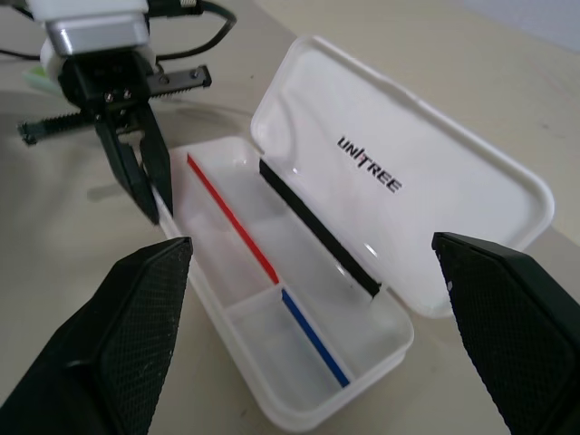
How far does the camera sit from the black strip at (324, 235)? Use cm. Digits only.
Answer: 22.5
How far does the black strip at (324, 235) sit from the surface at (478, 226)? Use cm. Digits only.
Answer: 8.7
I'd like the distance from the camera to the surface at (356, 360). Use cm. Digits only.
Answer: 18.4
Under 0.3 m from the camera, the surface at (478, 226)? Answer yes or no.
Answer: Yes.
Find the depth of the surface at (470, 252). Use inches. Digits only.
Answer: 3.3
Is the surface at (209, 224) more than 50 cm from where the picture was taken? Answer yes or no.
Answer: No.
